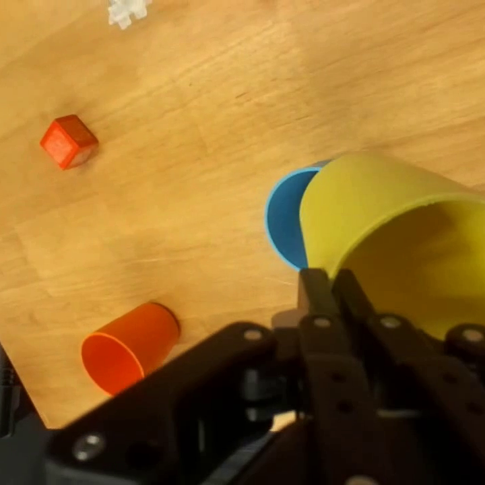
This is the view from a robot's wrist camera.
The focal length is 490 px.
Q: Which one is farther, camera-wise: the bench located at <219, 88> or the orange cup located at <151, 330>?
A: It would be the orange cup.
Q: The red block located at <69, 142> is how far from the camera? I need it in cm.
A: I'd say 46.4 centimetres.
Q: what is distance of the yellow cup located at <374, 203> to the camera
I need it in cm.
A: About 16.6 centimetres from the camera.
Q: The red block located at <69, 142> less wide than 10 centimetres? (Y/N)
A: Y
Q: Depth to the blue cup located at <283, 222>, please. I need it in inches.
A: Around 13.9 inches.
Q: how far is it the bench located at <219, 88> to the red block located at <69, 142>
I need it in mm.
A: That's roughly 156 millimetres.
